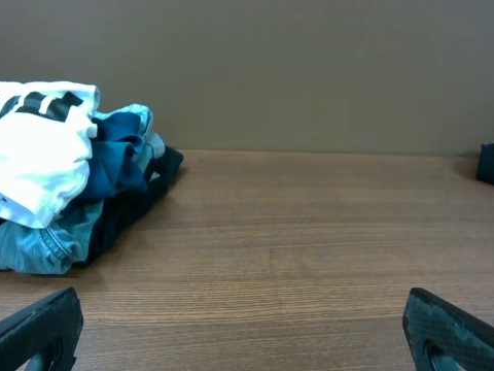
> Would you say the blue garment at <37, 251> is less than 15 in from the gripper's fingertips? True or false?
true
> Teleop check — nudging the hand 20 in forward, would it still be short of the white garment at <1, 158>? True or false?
false
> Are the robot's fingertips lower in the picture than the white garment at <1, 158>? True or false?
true
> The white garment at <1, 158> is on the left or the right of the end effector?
left
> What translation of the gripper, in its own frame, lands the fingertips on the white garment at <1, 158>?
8.4 in to the left / 1.3 in down / 7.9 in forward
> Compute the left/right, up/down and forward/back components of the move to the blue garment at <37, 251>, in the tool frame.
7.2 in to the left / 4.3 in down / 6.6 in forward
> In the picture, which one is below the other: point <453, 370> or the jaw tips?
point <453, 370>
